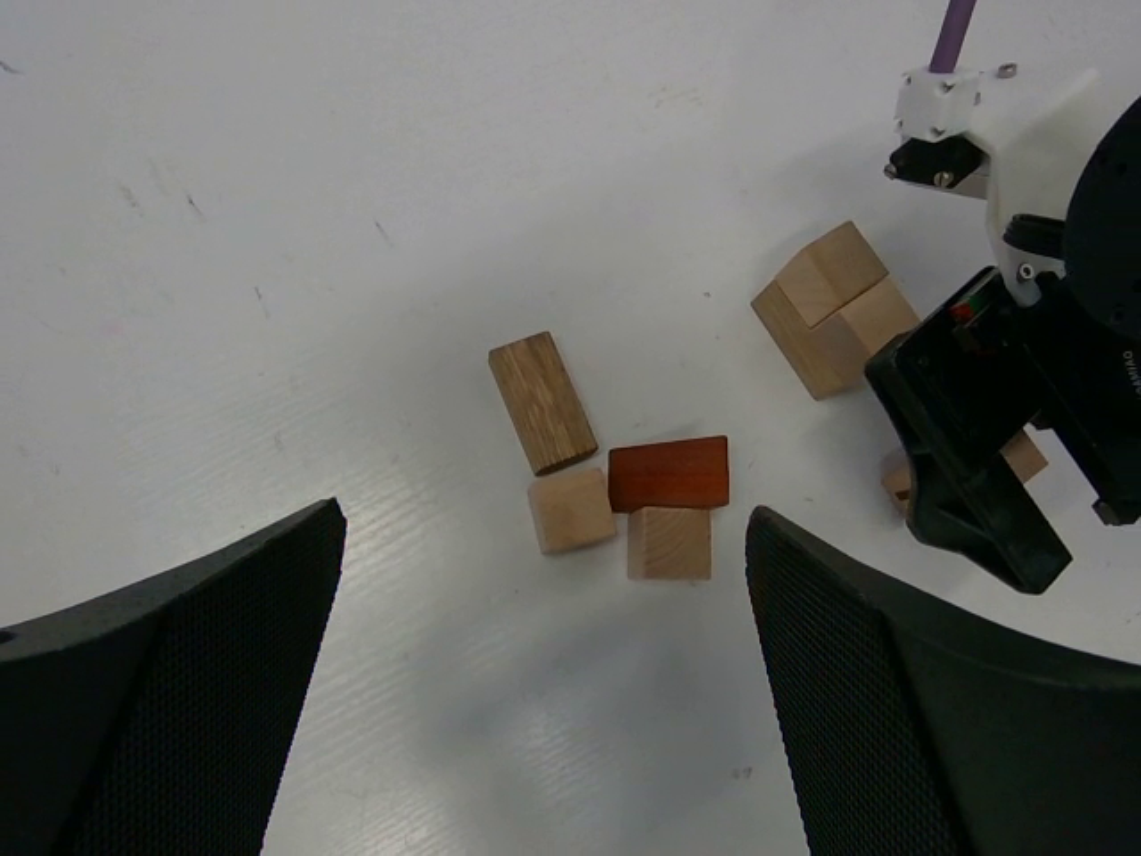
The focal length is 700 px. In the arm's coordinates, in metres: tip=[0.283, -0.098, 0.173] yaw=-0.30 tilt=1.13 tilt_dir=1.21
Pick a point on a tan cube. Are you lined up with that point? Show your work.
Tan cube: pixel (573, 512)
Spot straight below the gripper: (510, 562)
Error right in the picture ≈ 0.024 m
Error up in the picture ≈ 0.019 m
Picture right, in the arm's axes = (cos(yaw), sin(yaw)) = (cos(-0.30), sin(-0.30)) = (0.955, -0.296)
Picture up, in the arm's axes = (-sin(yaw), cos(yaw)) = (0.296, 0.955)
Move = error right × picture right + error up × picture up = 0.024 × (0.955, -0.296) + 0.019 × (0.296, 0.955) = (0.029, 0.011) m
New position = tip + move = (0.283, -0.098) + (0.029, 0.011) = (0.312, -0.087) m
Distance to move = √(0.029² + 0.011²) = 0.031 m
Lined up (within 0.02 m)? 0.031 ≥ 0.02, so no
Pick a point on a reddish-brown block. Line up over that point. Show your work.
Reddish-brown block: pixel (683, 473)
Spot straight below the gripper: (510, 562)
Error right in the picture ≈ 0.071 m
Error up in the picture ≈ 0.037 m
Picture right, in the arm's axes = (cos(yaw), sin(yaw)) = (cos(-0.30), sin(-0.30)) = (0.955, -0.296)
Picture up, in the arm's axes = (-sin(yaw), cos(yaw)) = (0.296, 0.955)
Move = error right × picture right + error up × picture up = 0.071 × (0.955, -0.296) + 0.037 × (0.296, 0.955) = (0.079, 0.014) m
New position = tip + move = (0.283, -0.098) + (0.079, 0.014) = (0.362, -0.084) m
Distance to move = √(0.079² + 0.014²) = 0.080 m
Already lined up (within 0.02 m)? 0.080 ≥ 0.02, so no
